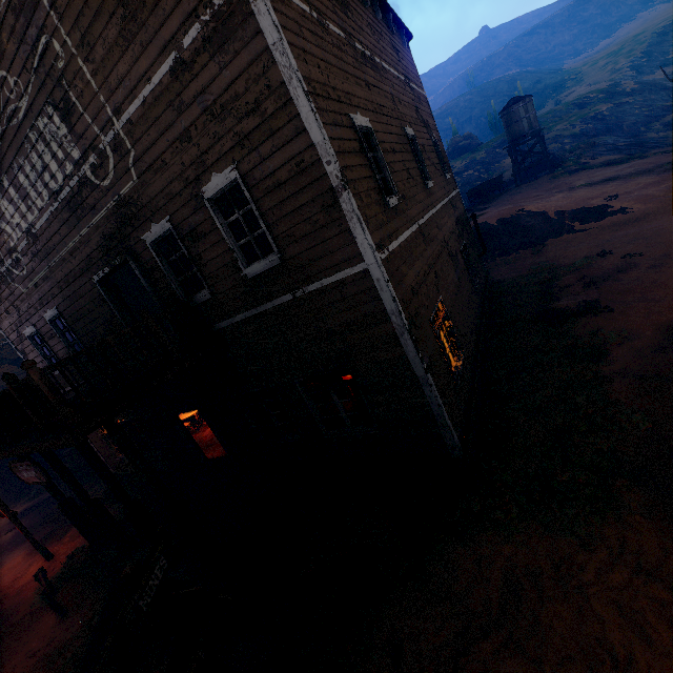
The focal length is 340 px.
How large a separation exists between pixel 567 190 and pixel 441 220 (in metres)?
18.8

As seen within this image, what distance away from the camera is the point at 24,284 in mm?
9922

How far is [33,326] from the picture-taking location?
10836 mm

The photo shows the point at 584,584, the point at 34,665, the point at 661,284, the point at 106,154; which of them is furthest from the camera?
the point at 661,284

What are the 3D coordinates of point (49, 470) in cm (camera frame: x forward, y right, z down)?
(1794, -1527, 715)

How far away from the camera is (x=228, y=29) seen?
4629mm

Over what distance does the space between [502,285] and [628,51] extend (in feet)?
223

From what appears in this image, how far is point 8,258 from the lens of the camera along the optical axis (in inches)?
379

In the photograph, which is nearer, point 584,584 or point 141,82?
point 584,584

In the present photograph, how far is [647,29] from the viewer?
54562mm

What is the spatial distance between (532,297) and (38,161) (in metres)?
15.7

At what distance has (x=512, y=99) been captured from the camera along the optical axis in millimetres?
28031

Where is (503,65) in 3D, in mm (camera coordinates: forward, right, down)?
(77812, 38542, -62615)

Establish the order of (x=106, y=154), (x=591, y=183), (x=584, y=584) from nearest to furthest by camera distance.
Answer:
(x=584, y=584), (x=106, y=154), (x=591, y=183)

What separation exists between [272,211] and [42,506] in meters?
21.7

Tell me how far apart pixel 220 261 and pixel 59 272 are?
18.4 feet

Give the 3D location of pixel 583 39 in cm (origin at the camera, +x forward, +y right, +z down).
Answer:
(7169, 5253, -6329)

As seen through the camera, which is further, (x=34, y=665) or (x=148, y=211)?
(x=34, y=665)

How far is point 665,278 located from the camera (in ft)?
34.7

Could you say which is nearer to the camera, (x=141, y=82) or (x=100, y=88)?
(x=141, y=82)

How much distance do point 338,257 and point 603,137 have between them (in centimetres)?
4388

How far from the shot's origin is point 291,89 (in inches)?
182

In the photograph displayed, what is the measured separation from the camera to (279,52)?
449 cm
